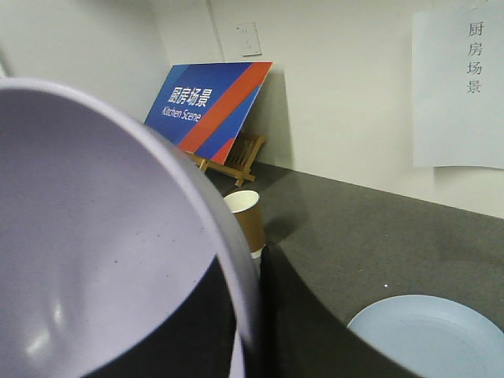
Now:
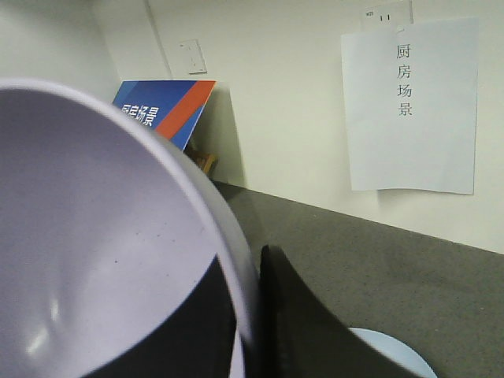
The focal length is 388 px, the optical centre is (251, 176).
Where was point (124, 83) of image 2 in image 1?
[173, 66]
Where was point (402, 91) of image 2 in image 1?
[471, 69]
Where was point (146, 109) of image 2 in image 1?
[198, 90]
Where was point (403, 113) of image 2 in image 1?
[472, 91]
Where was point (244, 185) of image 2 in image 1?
[291, 166]
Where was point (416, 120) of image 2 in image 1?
[485, 98]
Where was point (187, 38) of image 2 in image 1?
[244, 20]
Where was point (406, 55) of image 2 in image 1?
[479, 33]
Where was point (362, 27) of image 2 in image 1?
[433, 5]
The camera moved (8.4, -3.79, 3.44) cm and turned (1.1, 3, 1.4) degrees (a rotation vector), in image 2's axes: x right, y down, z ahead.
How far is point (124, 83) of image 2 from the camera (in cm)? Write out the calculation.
In image 1: (173, 66)
Lens distortion: small
With the camera's turn undone = (173, 66) rotated by (-1.1, -3, -1.4) degrees = (149, 75)
Shift in x = 149 - 124 = 25 px
Pixels from centre = 149 - 251 = -102 px
Depth = (focal length * move right - pixels from centre * move ahead) / shift = (388 * 8.4 - (-102) * 3.44) / 25 = (3259.2 - (-350.88)) / 25 = 3610.08 / 25 = 144.4 cm
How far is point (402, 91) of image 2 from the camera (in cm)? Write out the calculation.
In image 1: (471, 69)
Lens distortion: small
With the camera's turn undone = (471, 69) rotated by (-1.1, -3, -1.4) degrees = (441, 75)
Shift in x = 441 - 402 = 39 px
Pixels from centre = 441 - 251 = 190 px
Depth = (focal length * move right - pixels from centre * move ahead) / shift = (388 * 8.4 - 190 * 3.44) / 39 = (3259.2 - 653.6) / 39 = 2605.6 / 39 = 66.8 cm
